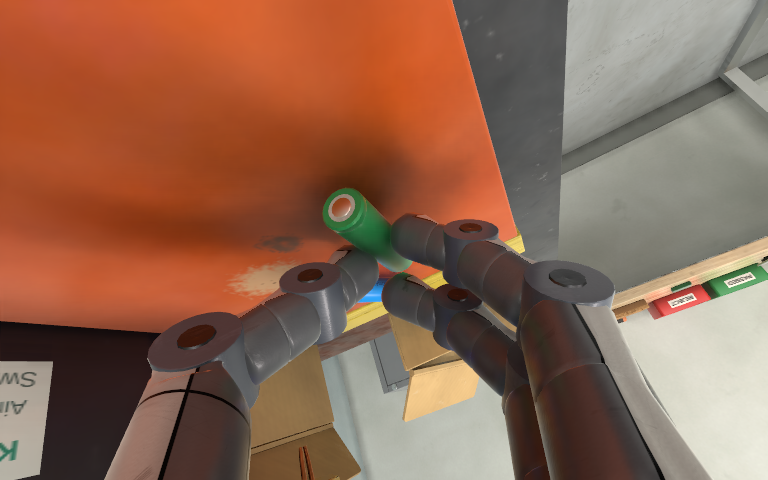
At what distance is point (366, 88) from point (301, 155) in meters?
0.027

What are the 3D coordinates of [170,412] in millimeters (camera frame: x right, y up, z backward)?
(-37, -30, -61)

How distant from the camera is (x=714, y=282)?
121.5 centimetres

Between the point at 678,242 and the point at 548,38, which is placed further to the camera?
the point at 678,242

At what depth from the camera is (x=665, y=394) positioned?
132.7cm

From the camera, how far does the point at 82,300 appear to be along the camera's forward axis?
132 mm

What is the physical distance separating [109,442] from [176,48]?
164 millimetres

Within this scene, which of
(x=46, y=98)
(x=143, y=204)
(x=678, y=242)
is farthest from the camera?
(x=678, y=242)

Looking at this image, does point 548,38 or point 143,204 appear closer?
point 143,204

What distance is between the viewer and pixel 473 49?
0.140 metres

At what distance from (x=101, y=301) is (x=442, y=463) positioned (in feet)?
5.820

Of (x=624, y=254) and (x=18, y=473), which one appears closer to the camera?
(x=18, y=473)

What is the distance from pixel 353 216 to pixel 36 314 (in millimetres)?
129

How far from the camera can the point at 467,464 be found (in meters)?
1.529

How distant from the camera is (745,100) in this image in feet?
4.941

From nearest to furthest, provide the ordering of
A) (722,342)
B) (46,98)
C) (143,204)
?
(46,98) < (143,204) < (722,342)

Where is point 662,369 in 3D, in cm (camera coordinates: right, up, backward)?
(107.4, -49.9, -135.3)

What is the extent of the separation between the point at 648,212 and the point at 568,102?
612 millimetres

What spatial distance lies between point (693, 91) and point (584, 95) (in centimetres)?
64.7

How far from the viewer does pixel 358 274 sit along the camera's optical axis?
0.113m

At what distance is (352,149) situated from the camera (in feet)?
0.345

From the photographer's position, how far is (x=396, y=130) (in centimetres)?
10.4

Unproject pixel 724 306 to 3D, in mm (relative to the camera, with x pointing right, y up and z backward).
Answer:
(1294, -253, -1333)
